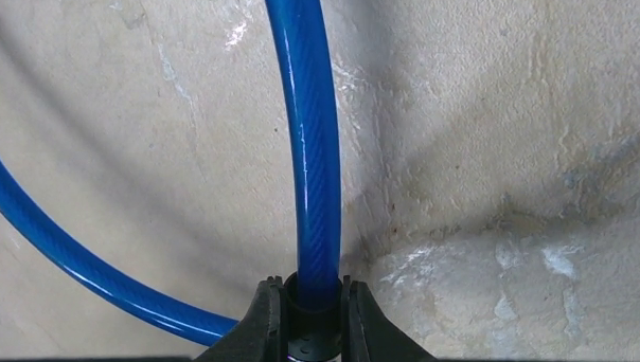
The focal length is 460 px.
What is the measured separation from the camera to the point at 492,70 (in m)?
0.115

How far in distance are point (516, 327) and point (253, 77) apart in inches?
4.62

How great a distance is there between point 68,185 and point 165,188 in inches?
2.74

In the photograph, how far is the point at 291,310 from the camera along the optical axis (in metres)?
0.133

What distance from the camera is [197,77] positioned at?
16.0 cm

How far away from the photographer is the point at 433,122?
12.8 centimetres

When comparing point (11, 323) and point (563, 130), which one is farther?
point (11, 323)

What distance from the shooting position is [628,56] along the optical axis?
101 millimetres

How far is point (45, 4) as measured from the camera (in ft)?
0.581

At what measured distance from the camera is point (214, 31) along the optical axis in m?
0.148

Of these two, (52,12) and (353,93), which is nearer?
(353,93)

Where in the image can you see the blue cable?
(313, 159)

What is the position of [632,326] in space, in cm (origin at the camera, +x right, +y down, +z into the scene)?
(9.0, 4.2, 12.8)

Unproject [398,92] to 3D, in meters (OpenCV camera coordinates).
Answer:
(0.022, -0.024, 0.129)

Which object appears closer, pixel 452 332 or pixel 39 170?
pixel 452 332

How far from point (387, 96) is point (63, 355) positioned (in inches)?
13.70

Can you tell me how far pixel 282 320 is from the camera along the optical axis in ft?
0.398

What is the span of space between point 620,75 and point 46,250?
0.194 m
